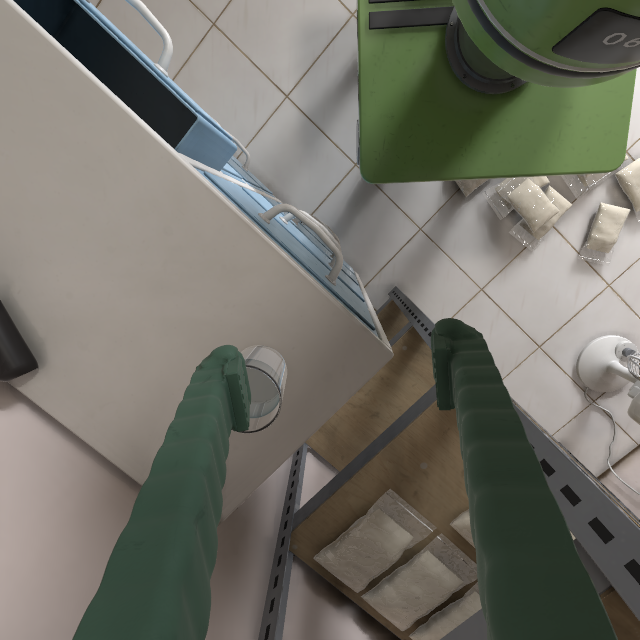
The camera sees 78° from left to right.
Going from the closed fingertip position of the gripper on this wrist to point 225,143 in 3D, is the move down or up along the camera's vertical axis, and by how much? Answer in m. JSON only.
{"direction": "up", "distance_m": 0.292}

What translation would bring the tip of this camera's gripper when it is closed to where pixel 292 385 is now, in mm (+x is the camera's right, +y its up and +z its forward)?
(-47, -59, 288)

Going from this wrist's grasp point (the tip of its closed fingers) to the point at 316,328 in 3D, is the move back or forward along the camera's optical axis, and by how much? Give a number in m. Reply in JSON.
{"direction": "forward", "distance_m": 0.268}

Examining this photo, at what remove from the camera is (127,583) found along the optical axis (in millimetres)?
81

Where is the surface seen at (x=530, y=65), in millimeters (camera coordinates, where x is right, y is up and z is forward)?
(252, 304, 471)

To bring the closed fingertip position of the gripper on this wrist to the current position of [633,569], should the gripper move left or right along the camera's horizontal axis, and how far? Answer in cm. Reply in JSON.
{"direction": "right", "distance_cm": 19.0}

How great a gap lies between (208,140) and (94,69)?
0.282m

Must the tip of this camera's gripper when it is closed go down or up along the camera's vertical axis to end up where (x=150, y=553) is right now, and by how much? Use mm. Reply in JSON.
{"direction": "down", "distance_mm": 25}

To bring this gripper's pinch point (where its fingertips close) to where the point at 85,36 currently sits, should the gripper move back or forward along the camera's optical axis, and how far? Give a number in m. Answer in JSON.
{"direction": "forward", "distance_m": 0.390}

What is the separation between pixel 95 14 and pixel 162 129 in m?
0.193

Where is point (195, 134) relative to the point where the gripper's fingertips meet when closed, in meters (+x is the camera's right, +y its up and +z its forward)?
(-0.166, 0.258, 0.258)

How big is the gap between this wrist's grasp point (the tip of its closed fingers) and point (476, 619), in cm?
25.2

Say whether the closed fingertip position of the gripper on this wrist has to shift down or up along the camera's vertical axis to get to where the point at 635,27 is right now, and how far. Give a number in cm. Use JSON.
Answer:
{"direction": "up", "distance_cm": 29.3}

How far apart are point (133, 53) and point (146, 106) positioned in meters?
0.199

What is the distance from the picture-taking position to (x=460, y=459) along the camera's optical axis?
62.5cm

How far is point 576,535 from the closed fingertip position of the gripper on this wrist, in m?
0.235

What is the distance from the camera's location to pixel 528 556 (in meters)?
0.074

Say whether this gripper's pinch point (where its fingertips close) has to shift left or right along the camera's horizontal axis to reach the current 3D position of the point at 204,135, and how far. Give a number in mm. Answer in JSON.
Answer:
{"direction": "left", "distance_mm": 161}

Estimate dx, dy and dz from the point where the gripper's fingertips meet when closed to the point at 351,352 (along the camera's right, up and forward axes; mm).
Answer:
(30, -14, 274)

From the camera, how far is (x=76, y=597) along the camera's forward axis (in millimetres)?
418
